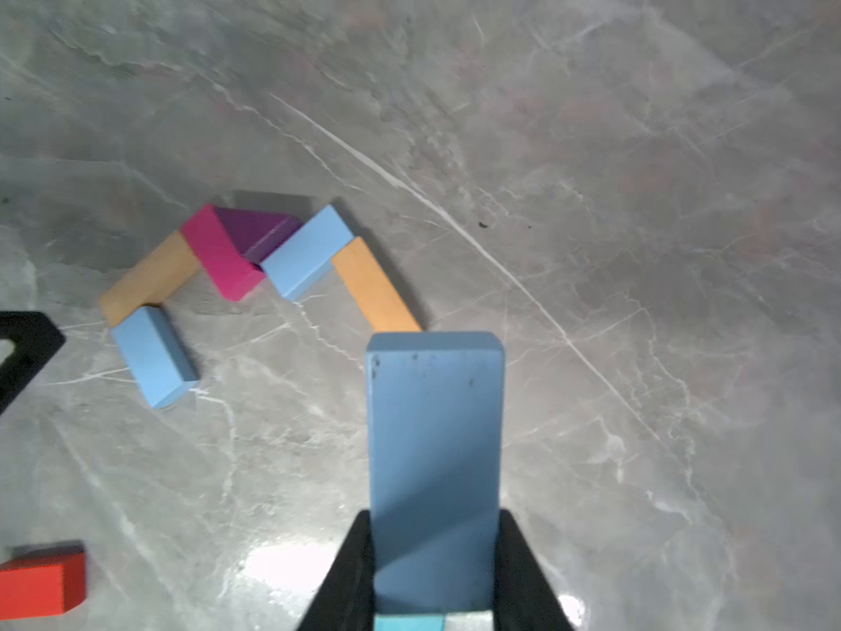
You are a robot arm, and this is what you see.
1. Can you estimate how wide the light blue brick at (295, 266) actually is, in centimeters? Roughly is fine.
Roughly 3 cm
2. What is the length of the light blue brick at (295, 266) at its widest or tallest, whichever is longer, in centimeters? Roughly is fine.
Roughly 6 cm
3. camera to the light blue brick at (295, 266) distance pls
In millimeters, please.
Roughly 246 mm
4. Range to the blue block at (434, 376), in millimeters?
Roughly 74 mm
